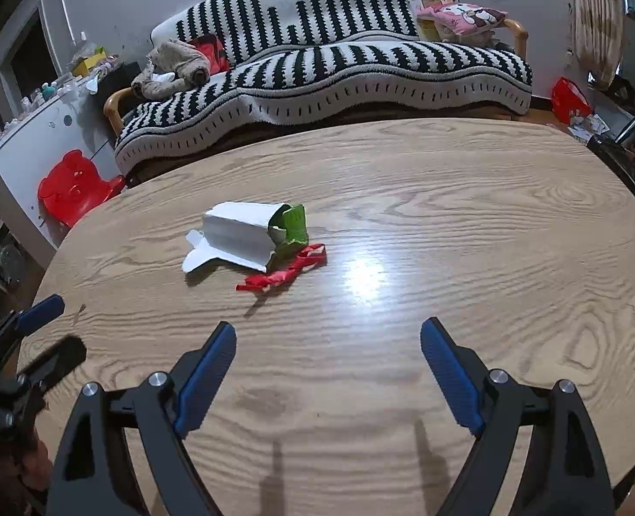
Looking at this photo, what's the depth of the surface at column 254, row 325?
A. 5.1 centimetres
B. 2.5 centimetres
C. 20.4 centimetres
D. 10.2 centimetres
C

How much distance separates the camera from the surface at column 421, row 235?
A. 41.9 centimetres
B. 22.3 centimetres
B

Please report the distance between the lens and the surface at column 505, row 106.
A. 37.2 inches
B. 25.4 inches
B

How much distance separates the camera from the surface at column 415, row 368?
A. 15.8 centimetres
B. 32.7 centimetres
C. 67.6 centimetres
A

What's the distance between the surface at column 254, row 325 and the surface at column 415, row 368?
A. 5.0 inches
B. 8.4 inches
A

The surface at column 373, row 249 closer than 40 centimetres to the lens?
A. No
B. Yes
B

